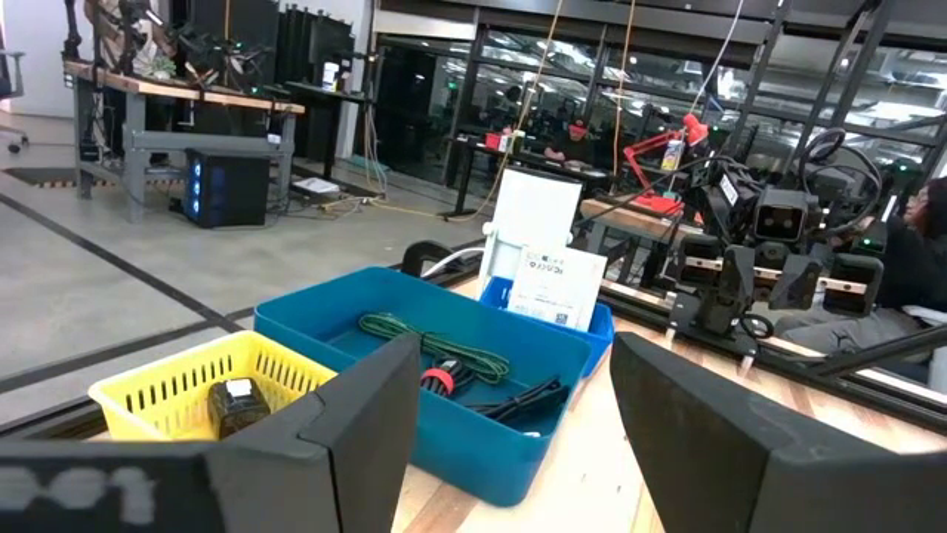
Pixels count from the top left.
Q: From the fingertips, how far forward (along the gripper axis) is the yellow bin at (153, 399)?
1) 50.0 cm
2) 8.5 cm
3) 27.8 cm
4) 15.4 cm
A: 4)
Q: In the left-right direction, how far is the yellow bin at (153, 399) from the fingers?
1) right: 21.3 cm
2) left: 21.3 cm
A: 2)
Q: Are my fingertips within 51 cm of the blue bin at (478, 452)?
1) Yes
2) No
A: 1)
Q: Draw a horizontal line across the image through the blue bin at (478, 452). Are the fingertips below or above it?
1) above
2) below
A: 1)
